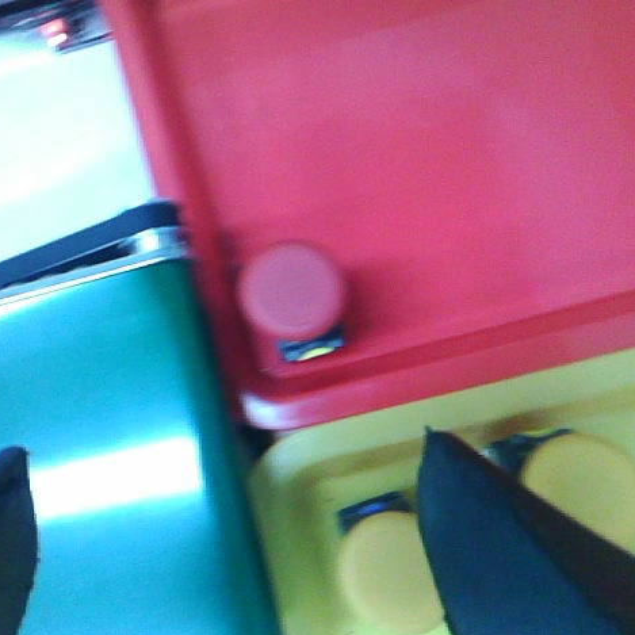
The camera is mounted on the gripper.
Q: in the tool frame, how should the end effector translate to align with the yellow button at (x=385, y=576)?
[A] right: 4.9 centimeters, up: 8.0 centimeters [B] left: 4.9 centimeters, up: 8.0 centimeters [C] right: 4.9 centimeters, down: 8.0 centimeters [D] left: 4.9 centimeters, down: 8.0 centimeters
[C] right: 4.9 centimeters, down: 8.0 centimeters
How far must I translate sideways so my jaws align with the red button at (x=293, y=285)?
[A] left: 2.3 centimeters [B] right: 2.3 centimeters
[B] right: 2.3 centimeters
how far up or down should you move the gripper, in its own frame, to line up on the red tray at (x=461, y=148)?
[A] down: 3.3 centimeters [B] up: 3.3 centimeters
[B] up: 3.3 centimeters
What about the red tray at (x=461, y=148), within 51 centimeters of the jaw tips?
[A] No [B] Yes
[B] Yes
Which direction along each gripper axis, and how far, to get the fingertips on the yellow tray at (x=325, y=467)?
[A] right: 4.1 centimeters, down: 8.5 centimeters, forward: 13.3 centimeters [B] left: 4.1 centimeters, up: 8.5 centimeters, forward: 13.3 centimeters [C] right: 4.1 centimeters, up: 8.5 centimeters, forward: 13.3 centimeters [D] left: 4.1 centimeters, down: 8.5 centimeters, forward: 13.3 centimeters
[A] right: 4.1 centimeters, down: 8.5 centimeters, forward: 13.3 centimeters
